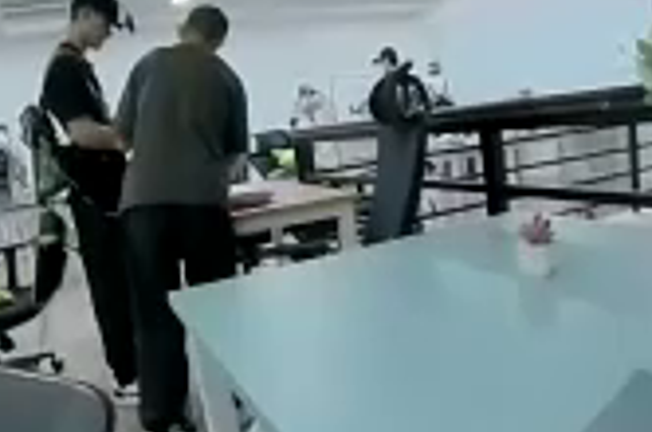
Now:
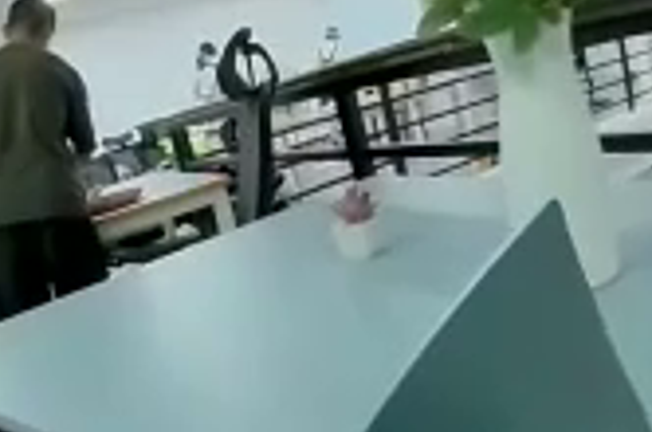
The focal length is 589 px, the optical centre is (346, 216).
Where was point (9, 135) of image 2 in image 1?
[172, 125]
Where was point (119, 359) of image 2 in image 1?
[338, 326]
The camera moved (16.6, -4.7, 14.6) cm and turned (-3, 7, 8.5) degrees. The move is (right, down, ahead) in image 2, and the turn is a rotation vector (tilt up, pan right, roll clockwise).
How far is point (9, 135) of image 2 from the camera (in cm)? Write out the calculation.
Same point in image 1: (172, 125)
Lens distortion: too large to triangulate
Estimated depth: about 164.2 cm
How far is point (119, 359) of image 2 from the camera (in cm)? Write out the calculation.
Same point in image 1: (338, 326)
Lens distortion: too large to triangulate
Estimated depth: about 62.3 cm
